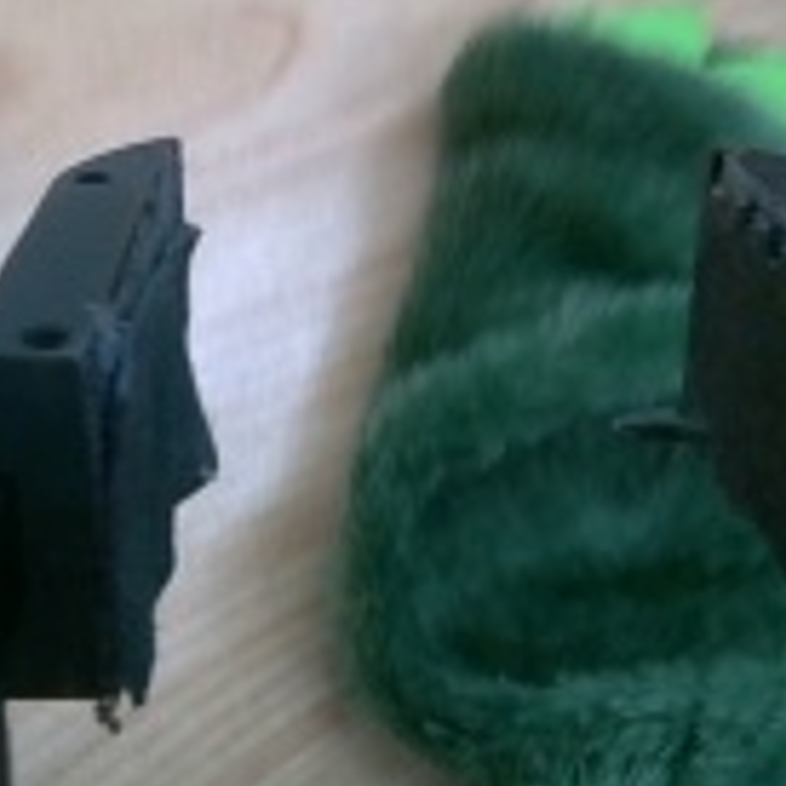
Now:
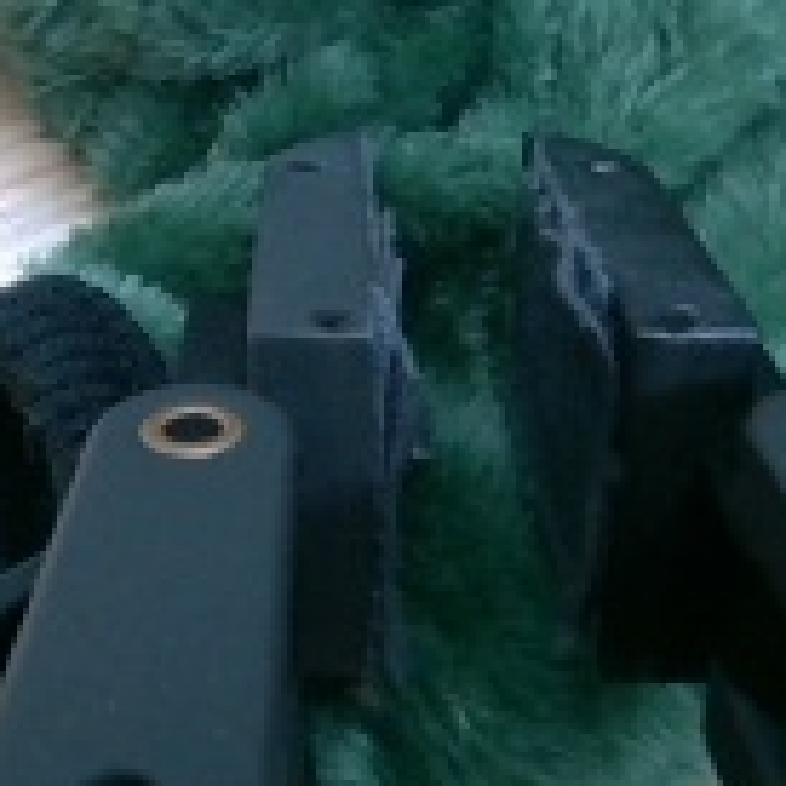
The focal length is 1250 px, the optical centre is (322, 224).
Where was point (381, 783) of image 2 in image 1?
out of view
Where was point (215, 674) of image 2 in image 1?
on the gripper
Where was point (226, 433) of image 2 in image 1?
on the gripper
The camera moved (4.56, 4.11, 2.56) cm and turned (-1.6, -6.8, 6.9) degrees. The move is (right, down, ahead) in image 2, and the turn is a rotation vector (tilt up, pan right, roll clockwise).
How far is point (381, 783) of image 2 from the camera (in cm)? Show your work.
In image 1: out of view, so can't triangulate
Estimated depth ≈ 8.3 cm
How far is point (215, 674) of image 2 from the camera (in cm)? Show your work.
In image 1: it moves with the camera, so can't triangulate
Estimated depth ≈ 5.4 cm
